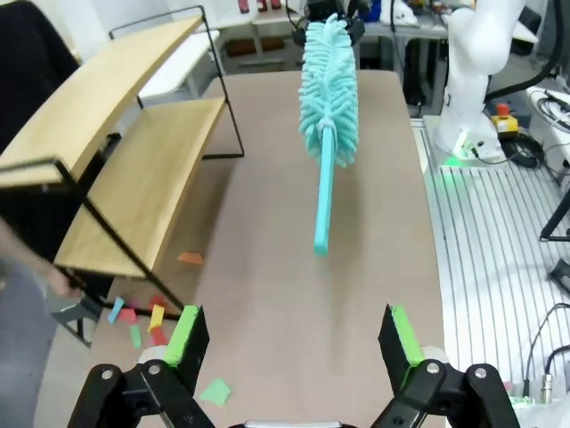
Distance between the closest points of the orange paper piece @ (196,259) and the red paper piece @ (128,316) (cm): 13
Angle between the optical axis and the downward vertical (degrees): 39
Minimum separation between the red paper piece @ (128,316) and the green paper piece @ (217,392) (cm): 18
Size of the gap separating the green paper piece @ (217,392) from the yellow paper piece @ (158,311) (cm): 14
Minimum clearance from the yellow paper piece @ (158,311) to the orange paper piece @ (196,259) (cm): 10
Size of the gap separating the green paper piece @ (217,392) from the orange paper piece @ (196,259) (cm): 21
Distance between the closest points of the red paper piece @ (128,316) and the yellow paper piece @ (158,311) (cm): 3
